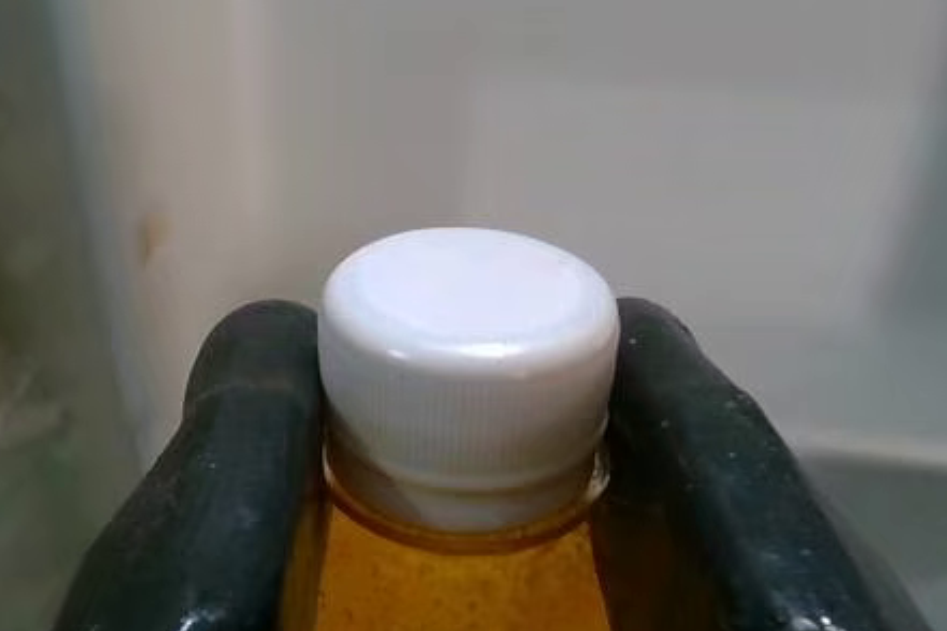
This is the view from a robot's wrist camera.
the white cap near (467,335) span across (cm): 2.6
